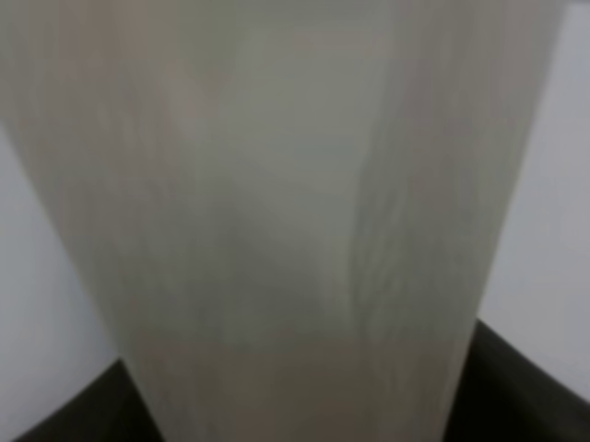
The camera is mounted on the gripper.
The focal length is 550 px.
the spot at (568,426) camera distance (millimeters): 98
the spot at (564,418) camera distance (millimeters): 100
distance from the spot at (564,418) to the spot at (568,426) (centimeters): 0.2
